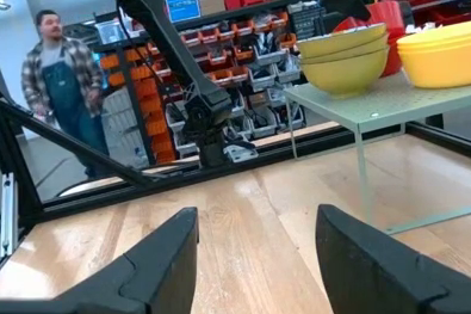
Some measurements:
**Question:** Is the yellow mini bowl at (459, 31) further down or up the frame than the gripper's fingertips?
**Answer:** up

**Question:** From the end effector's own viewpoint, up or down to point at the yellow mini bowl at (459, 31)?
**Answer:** up

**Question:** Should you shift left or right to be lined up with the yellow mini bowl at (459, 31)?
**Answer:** right

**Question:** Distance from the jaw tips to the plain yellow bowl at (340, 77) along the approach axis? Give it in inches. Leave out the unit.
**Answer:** 15.6

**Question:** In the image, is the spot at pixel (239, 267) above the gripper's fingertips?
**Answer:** no

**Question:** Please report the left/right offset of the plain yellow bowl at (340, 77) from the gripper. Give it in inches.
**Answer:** right by 5.7

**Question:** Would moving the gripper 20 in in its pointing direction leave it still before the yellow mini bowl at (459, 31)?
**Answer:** no

